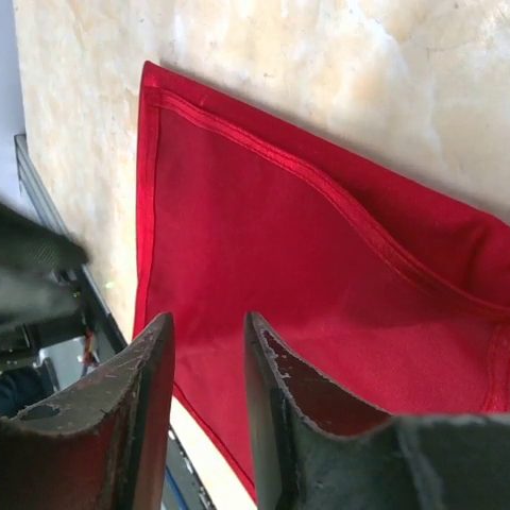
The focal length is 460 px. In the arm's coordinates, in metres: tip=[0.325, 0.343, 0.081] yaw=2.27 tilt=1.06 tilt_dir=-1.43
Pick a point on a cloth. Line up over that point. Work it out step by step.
Cloth: at (410, 294)
Going straight down, the gripper lands at: (335, 280)
Error right in the picture ≈ 0.033 m
Error up in the picture ≈ 0.009 m, after correcting for the viewing angle (in raw pixels, the point is below the landing spot)
Picture right, in the arm's axes = (cos(yaw), sin(yaw)) = (cos(2.27), sin(2.27)) = (-0.644, 0.765)
Picture up, in the arm's axes = (-sin(yaw), cos(yaw)) = (-0.765, -0.644)
Move = error right × picture right + error up × picture up = 0.033 × (-0.644, 0.765) + 0.009 × (-0.765, -0.644) = (-0.028, 0.019) m
New position = tip + move = (0.325, 0.343) + (-0.028, 0.019) = (0.297, 0.362) m
Distance to move = √((-0.028)² + 0.019²) = 0.034 m
Already lined up (within 0.02 m)? 0.034 ≥ 0.02, so no
